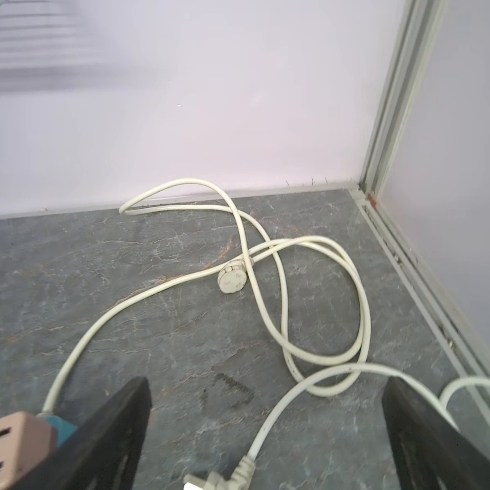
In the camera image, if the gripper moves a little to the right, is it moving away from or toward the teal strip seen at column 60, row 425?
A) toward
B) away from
B
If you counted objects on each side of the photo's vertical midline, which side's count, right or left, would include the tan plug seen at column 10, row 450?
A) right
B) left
B
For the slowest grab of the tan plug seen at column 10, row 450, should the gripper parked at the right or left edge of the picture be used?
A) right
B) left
A
